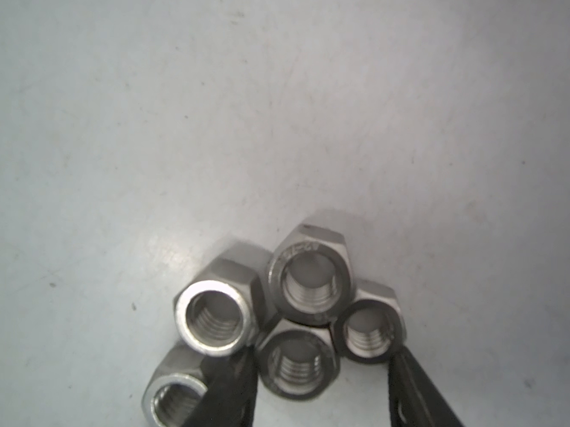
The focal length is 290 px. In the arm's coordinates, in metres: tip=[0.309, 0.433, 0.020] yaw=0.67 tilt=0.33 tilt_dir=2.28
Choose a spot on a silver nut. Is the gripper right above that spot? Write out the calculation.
Silver nut: at (295, 368)
Going straight down, the gripper lands at: (327, 362)
Error right in the picture ~ -0.010 m
Error up in the picture ~ 0.002 m
Picture right, in the arm's axes = (cos(yaw), sin(yaw)) = (cos(0.67), sin(0.67)) = (0.784, 0.621)
Picture up, in the arm's axes = (-sin(yaw), cos(yaw)) = (-0.621, 0.784)
Move = error right * picture right + error up * picture up = -0.010 * (0.784, 0.621) + 0.002 * (-0.621, 0.784) = (-0.009, -0.005) m
Target = tip + move = (0.309, 0.433) + (-0.009, -0.005) = (0.300, 0.428) m
Distance to move = sqrt((-0.009)**2 + (-0.005)**2) = 0.010 m
Lined up (within 0.02 m)? 0.010 < 0.02, so yes
